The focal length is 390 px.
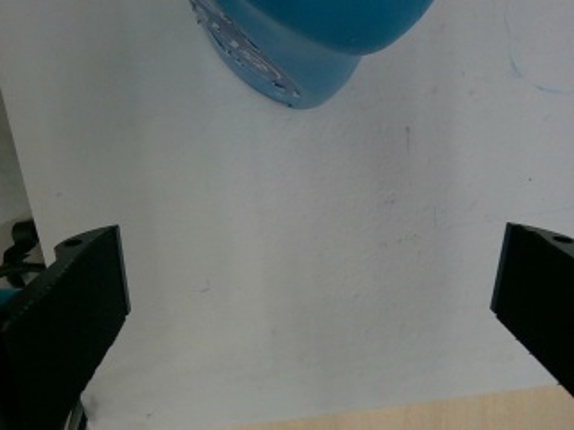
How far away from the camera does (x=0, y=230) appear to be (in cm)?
83.9

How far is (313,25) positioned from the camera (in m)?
0.085

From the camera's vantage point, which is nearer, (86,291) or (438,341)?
(86,291)

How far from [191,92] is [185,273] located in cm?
11.2

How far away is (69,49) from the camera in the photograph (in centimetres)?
22.1

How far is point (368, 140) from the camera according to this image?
9.40 inches

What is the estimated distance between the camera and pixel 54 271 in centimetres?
7.1

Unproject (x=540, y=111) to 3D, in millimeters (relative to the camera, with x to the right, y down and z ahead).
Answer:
(153, -62, 242)

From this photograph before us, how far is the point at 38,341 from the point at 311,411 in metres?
0.241

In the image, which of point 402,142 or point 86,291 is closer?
point 86,291

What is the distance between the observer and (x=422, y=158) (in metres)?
0.242

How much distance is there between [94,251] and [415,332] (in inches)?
9.03

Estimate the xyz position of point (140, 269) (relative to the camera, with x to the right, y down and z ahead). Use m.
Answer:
(-0.094, 0.035, 0.245)

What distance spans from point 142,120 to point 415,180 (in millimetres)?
170

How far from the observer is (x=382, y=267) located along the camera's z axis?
25.3 cm

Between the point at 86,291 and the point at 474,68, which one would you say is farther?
the point at 474,68

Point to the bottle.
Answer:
(309,45)

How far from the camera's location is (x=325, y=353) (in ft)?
0.853
